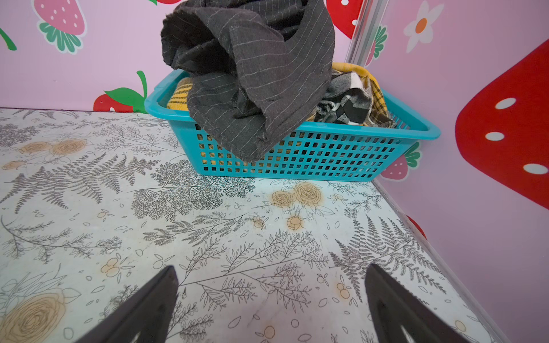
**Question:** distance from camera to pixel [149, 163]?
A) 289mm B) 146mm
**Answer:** A)

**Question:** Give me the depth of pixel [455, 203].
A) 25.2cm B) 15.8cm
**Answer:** A)

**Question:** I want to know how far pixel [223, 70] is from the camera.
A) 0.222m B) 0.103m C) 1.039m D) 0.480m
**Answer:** A)

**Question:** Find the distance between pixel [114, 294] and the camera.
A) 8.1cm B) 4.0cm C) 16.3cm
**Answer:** C)

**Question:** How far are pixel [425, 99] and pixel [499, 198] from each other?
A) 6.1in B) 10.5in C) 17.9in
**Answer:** A)

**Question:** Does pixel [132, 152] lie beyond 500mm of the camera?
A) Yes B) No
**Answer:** B)

